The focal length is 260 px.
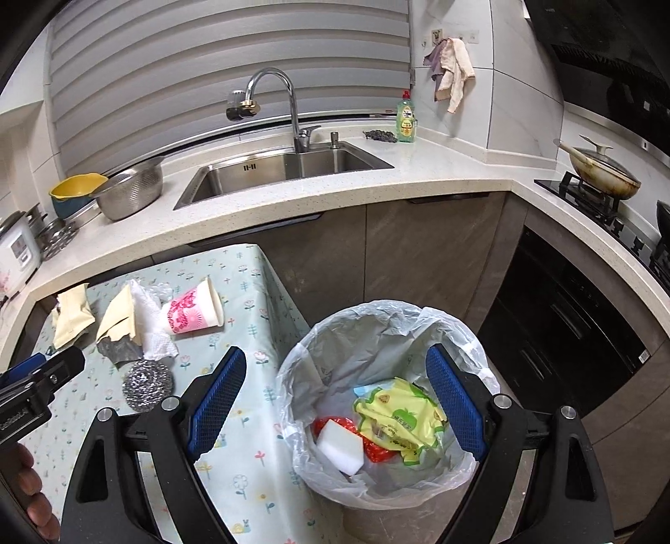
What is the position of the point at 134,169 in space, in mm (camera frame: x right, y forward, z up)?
(-658, 591, 364)

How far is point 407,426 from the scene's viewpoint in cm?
32.7

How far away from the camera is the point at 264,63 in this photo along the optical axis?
27.78 inches

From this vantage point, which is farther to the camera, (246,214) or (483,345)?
(483,345)

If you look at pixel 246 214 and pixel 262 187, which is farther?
pixel 262 187

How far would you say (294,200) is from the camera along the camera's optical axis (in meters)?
0.495

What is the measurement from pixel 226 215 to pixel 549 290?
0.901 m

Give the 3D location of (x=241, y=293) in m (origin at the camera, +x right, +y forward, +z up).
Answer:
(-0.148, 0.386, -0.020)

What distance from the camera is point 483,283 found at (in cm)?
91.2

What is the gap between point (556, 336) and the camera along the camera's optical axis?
23.42 inches

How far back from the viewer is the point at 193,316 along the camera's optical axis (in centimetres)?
30.4

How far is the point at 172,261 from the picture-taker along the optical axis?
472 millimetres

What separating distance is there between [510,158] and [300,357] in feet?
3.193

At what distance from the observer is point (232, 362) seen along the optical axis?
0.323 ft

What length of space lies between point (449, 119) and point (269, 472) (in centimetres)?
114.0

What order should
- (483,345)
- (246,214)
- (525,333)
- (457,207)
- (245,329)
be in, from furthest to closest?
(483,345) > (525,333) > (457,207) > (246,214) > (245,329)

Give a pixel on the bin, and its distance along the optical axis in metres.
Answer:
(379, 331), 0.359 metres

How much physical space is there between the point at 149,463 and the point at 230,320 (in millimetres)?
232
